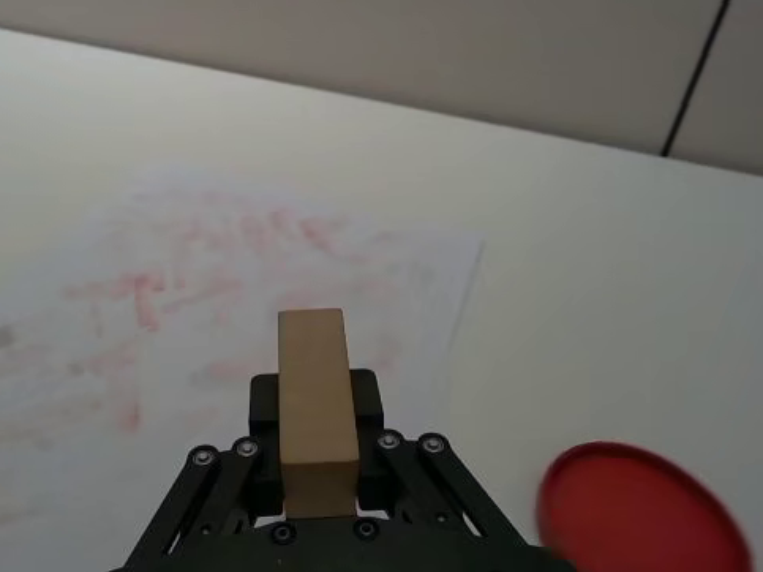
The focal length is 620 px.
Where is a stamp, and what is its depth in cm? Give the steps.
Position in the image: (315, 398)
Edges: (278, 415), (355, 411)
Size in pixels = √((355 - 278)² + (415 - 411)²) = 77 px
True size ≈ 1.8 cm
Depth = focal length · true size / size in pixels = 620 · 1.8 / 77 = 14.5 cm
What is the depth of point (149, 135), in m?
0.432
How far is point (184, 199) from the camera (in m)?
0.366
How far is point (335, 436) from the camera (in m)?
0.141
